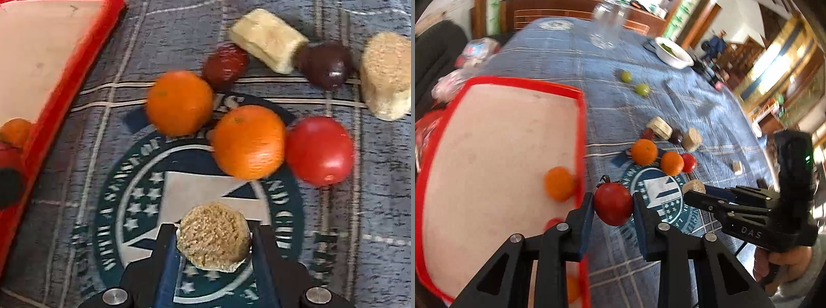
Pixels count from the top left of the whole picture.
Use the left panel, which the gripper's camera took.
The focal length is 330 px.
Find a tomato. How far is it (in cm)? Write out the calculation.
Pixel: (320, 149)
Opposite edges: (320, 116), (320, 187)
Apparent size = 187 - 116 = 71 px
Physical size ≈ 3.2 cm
Distance = focal length × physical size / apparent size = 330 × 3.2 / 71 = 14.9 cm
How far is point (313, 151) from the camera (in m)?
0.14
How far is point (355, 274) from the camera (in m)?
0.13
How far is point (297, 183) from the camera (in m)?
0.16
